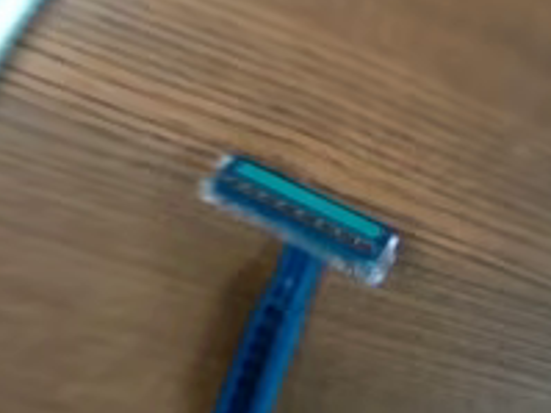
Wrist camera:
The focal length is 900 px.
Prompt: Can you tell how far the spot at (220, 76) is from the camera?
a. 0.672 m
b. 0.445 m
c. 0.195 m
d. 0.295 m
Response: c.

Prompt: Can you tell how far the spot at (383, 267) is from the camera?
a. 0.052 m
b. 0.104 m
c. 0.026 m
d. 0.208 m
Response: d.

Prompt: Can you tell how far the spot at (413, 347) is from the camera?
a. 0.215 m
b. 0.346 m
c. 0.134 m
d. 0.557 m
Response: a.

Prompt: Can you tell how far the spot at (480, 206) is from the camera?
a. 0.206 m
b. 0.317 m
Response: a.

Prompt: Can you tell how far the spot at (372, 292) is from the camera?
a. 1.446 m
b. 0.400 m
c. 0.761 m
d. 0.211 m
Response: d.

Prompt: Can you tell how far the spot at (256, 123) is from the camera?
a. 0.095 m
b. 0.287 m
c. 0.198 m
d. 0.137 m
Response: c.

